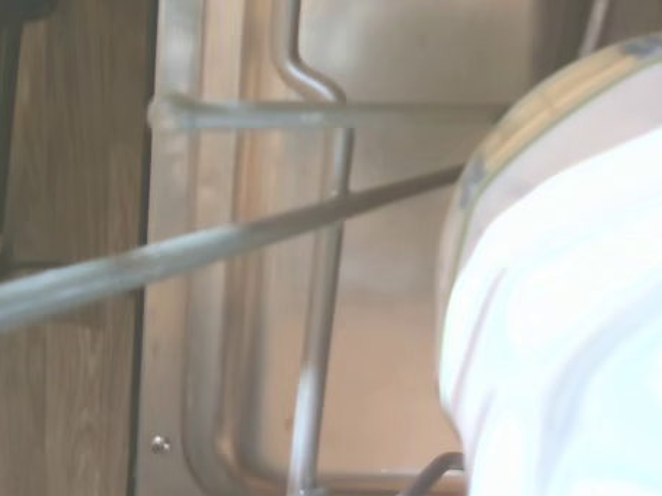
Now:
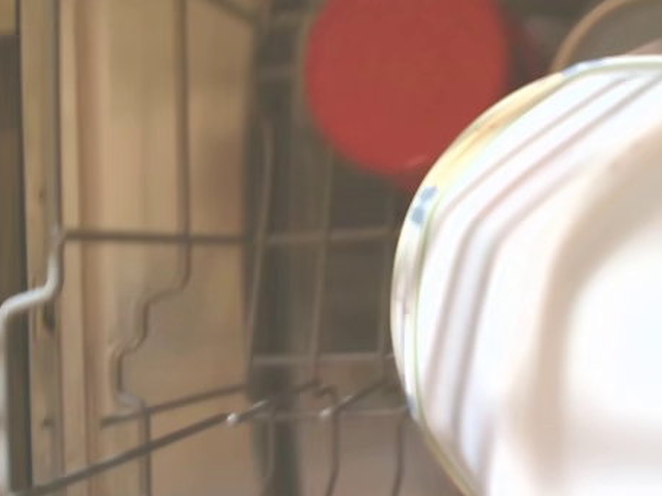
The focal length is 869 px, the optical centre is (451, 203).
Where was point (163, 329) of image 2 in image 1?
[386, 2]
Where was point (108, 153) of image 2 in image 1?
out of view
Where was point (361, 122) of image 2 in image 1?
out of view
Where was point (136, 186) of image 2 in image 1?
out of view
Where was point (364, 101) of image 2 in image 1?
out of view
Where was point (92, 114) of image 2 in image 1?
out of view
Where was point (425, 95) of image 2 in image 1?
out of view
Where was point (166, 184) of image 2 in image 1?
out of view
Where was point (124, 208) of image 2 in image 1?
out of view
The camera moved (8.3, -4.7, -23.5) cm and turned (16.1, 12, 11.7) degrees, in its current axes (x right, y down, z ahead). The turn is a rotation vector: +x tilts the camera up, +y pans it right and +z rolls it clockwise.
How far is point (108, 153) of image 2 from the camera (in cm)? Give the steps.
In image 1: out of view, so can't triangulate
Depth by eye: about 47.5 cm
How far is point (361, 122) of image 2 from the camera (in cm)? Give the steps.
In image 1: out of view, so can't triangulate
Depth by eye: about 32.1 cm
